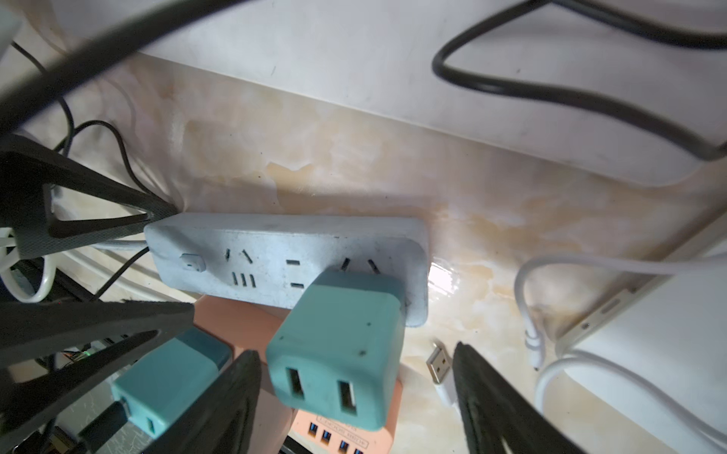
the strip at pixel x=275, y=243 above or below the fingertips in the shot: above
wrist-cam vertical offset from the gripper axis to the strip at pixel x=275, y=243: up 2.0 centimetres
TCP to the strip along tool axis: 4.8 centimetres
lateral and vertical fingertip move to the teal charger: left 0.8 centimetres and up 1.8 centimetres
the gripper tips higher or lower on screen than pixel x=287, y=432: higher
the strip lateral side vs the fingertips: left
